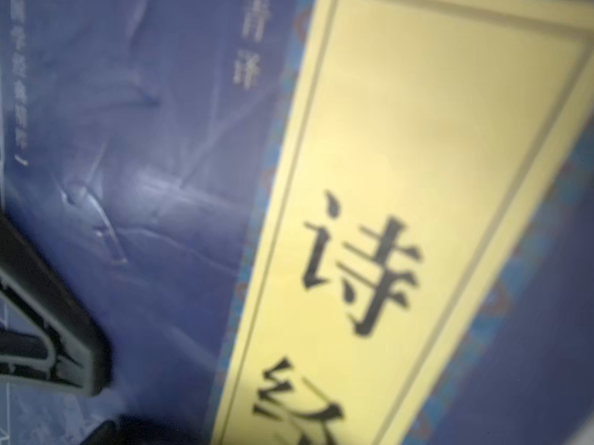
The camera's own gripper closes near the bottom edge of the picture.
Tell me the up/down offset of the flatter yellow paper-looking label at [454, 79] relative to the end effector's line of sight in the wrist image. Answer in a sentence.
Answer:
According to the wrist camera, the flatter yellow paper-looking label sits relative to the claw's center line at 8.4 centimetres up.
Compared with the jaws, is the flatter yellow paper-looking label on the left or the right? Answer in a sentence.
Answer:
In the photo, the flatter yellow paper-looking label is found to the right of the gripper.
